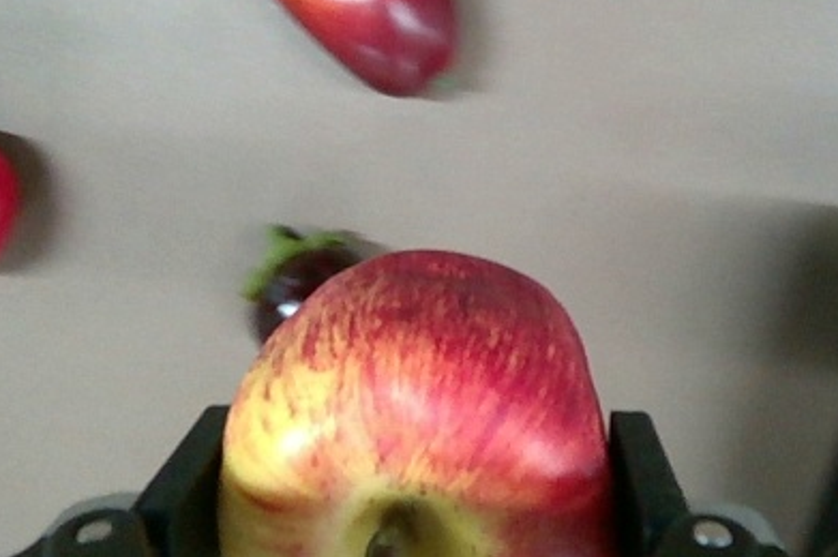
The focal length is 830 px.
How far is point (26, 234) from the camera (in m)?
0.434
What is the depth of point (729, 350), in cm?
40.6
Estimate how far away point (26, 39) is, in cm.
41.9
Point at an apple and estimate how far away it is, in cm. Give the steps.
Location: (416, 474)
Edge pixels: (223, 456), (605, 456)
Span in the image = 605 - 223 = 382 px
True span ≈ 6.1 cm
Distance from the camera = focal length * true span / span in the image = 830 * 6.1 / 382 = 13.3 cm
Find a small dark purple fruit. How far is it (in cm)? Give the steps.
Location: (296, 264)
Edge pixels: (249, 300), (329, 231)
Span in the image = sqrt((329 - 249)^2 + (300 - 231)^2) = 106 px
True span ≈ 4.8 cm
Distance from the camera = focal length * true span / span in the image = 830 * 4.8 / 106 = 37.6 cm
